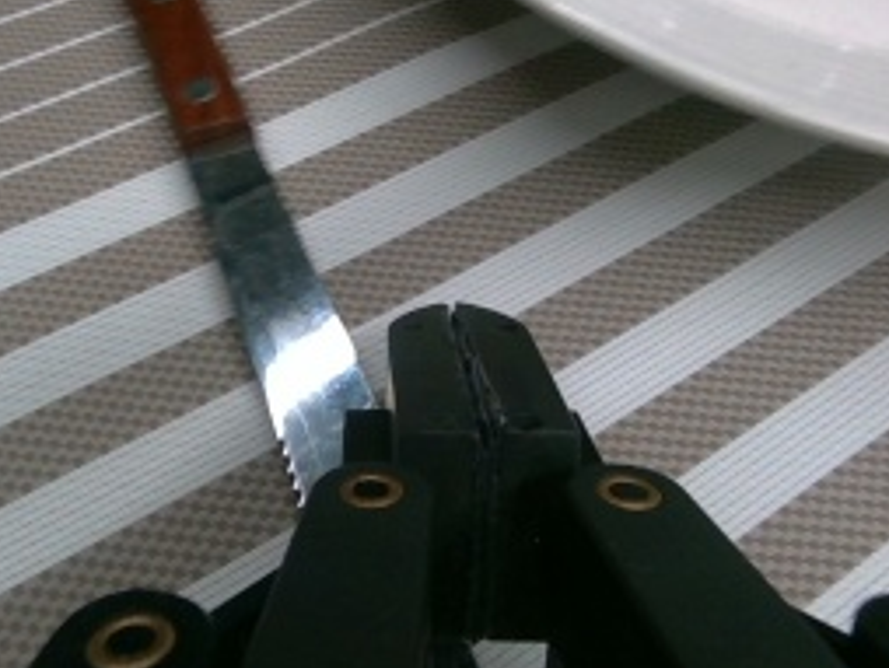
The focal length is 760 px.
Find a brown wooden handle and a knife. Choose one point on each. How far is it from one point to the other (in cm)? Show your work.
Brown wooden handle: pixel (208, 110), depth ≈ 13.5 cm
Knife: pixel (316, 386), depth ≈ 11.2 cm
Gap across the image ≈ 5.2 cm
Depth gap = 13.5 - 11.2 = 2.3 cm
Total distance = √(gap across the image² + depth gap²) = √(5.2² + 2.3²) = 5.7 cm
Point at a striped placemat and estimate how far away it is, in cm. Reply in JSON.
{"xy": [820, 313], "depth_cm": 12.4}
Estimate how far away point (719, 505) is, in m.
0.11
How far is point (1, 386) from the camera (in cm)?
11.4
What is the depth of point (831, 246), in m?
0.13
